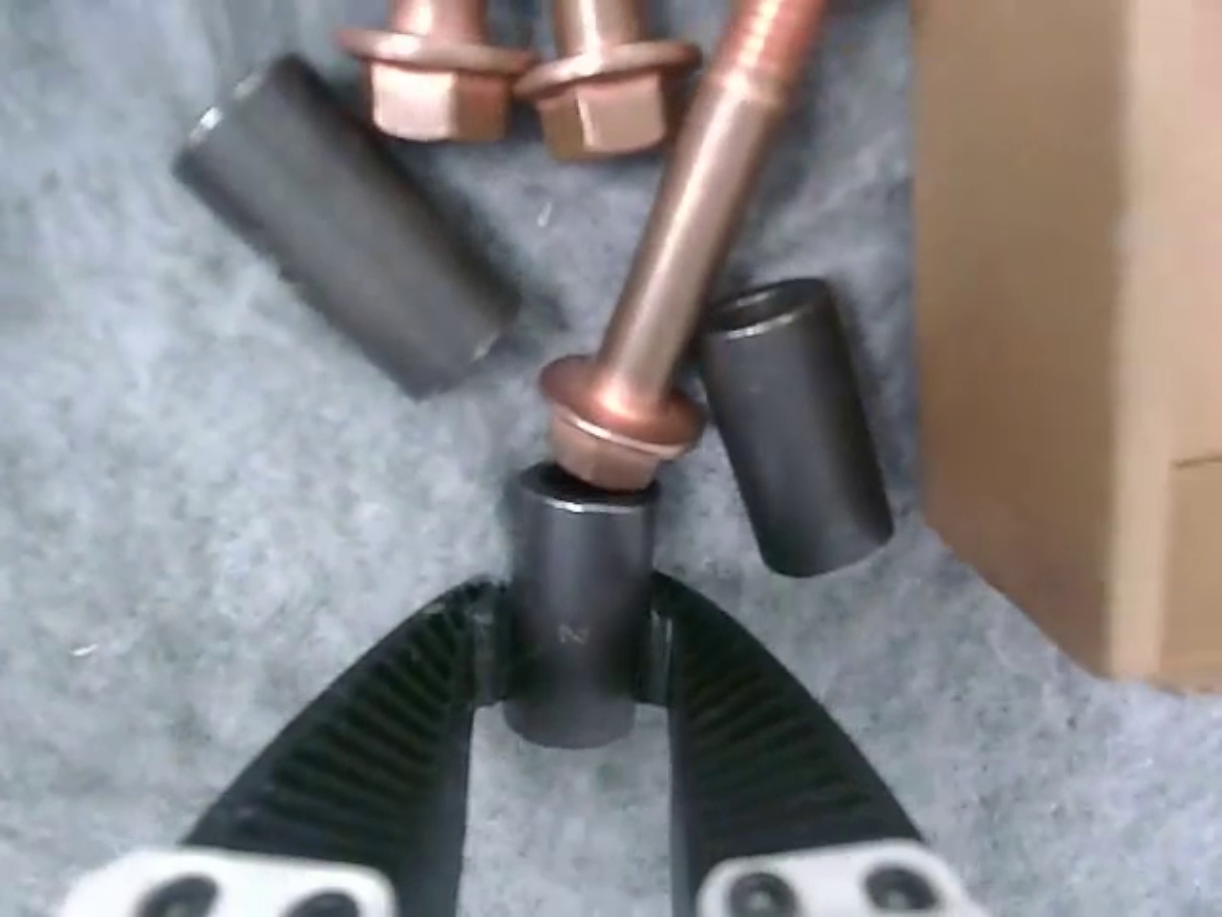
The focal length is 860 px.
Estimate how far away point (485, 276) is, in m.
0.094
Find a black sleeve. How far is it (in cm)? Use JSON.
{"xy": [577, 575], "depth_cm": 10.5}
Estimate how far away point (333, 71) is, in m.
0.097
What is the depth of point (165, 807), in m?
0.123
